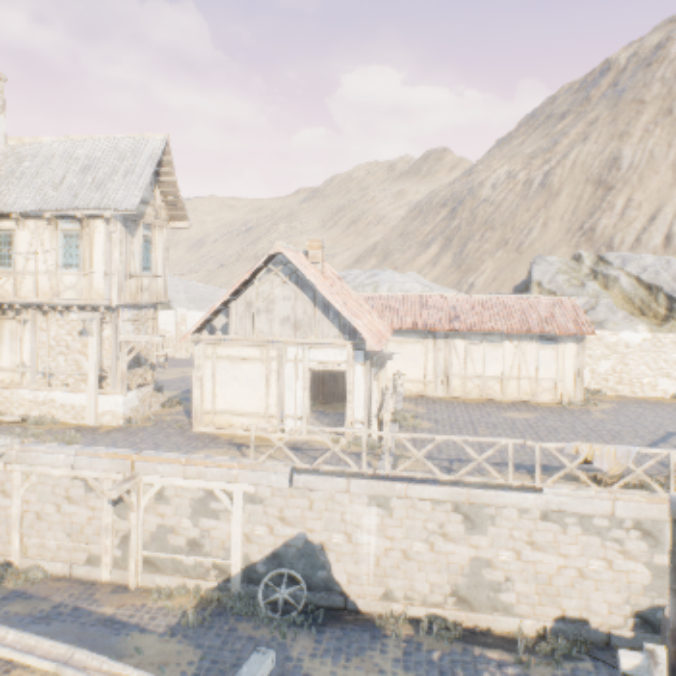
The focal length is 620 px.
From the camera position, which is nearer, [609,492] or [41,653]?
[41,653]

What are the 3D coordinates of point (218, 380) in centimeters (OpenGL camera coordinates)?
(-389, -129, -1972)

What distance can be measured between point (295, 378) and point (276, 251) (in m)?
4.05

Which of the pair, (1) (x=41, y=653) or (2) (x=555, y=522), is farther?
(2) (x=555, y=522)

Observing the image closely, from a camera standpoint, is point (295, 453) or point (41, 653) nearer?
point (41, 653)

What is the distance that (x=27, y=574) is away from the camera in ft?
55.2

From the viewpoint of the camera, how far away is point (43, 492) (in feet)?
55.5

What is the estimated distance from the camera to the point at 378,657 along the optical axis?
14092mm

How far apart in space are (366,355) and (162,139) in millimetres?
10435

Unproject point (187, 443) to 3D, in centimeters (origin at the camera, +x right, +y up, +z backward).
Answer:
(-452, -308, -1833)

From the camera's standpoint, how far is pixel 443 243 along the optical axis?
7787 centimetres

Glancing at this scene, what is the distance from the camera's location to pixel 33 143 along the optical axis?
21.5m

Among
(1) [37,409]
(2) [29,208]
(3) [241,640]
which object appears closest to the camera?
(3) [241,640]

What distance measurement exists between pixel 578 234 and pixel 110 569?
5603cm

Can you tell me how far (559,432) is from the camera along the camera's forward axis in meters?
21.8

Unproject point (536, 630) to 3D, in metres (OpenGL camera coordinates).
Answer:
(4.52, -6.70, -15.26)

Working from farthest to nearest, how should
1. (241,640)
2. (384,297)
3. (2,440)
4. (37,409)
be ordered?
(384,297), (37,409), (2,440), (241,640)

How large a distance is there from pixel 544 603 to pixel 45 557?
12995mm

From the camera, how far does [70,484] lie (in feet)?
55.1

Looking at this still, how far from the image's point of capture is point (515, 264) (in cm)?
6317

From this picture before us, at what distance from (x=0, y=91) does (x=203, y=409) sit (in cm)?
1399

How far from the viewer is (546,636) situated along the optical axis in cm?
1532

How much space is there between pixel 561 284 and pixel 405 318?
13.7m
